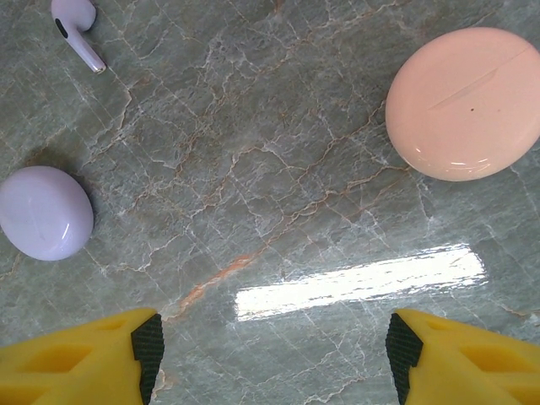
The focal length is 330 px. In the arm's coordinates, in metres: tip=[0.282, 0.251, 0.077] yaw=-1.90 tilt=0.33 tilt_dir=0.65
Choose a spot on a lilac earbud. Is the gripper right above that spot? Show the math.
Lilac earbud: at (73, 16)
Where the gripper would land: (311, 242)
Error right in the picture ≈ -0.101 m
Error up in the picture ≈ 0.097 m
Picture right, in the arm's axes = (cos(yaw), sin(yaw)) = (cos(-1.90), sin(-1.90)) = (-0.323, -0.946)
Picture up, in the arm's axes = (-sin(yaw), cos(yaw)) = (0.946, -0.323)
Move = error right × picture right + error up × picture up = -0.101 × (-0.323, -0.946) + 0.097 × (0.946, -0.323) = (0.124, 0.064) m
Goal = tip + move = (0.282, 0.251) + (0.124, 0.064) = (0.406, 0.315) m
Distance to move = √(0.124² + 0.064²) = 0.140 m
Lined up (within 0.02 m)? 0.140 ≥ 0.02, so no
